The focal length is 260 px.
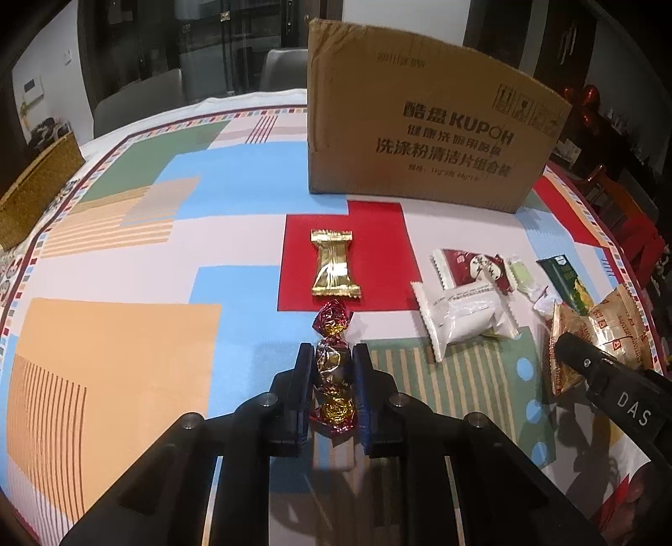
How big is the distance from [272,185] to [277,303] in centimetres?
12.7

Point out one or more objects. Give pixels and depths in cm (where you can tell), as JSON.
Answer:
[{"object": "woven basket", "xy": [38, 185]}, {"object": "large cardboard box", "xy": [420, 134], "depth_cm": 16.5}, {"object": "gold wrapper bar", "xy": [334, 264], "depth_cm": 16.3}, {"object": "white pillow pack", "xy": [462, 319], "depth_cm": 12.7}, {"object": "patterned tablecloth", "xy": [126, 273], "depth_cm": 16.0}]

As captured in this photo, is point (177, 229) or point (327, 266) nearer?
point (327, 266)

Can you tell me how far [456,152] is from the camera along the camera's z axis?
0.575 ft

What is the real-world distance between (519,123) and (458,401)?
0.217 m

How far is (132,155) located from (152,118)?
27.0cm

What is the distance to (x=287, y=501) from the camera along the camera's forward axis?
0.301 ft

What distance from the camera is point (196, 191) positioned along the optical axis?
21.9 centimetres

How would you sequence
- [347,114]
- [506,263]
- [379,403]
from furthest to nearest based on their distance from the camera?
1. [506,263]
2. [347,114]
3. [379,403]

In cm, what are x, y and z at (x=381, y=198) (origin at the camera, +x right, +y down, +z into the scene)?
(4.3, -7.8, 21.9)

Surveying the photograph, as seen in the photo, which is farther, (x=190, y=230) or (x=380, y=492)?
(x=190, y=230)

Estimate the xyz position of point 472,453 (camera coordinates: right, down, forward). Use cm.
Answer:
(3.7, 4.5, 5.0)

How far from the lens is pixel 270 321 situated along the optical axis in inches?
5.80

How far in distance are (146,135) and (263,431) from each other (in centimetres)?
57.0

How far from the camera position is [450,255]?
0.557 ft

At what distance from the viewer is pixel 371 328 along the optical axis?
0.149m

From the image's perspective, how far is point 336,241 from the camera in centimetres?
17.8

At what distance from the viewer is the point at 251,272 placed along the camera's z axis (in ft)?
0.545
